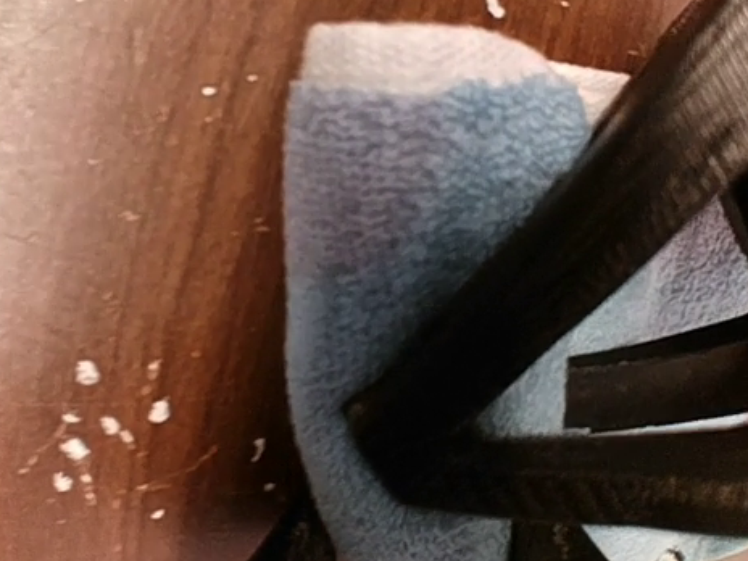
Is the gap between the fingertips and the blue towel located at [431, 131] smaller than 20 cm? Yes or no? yes
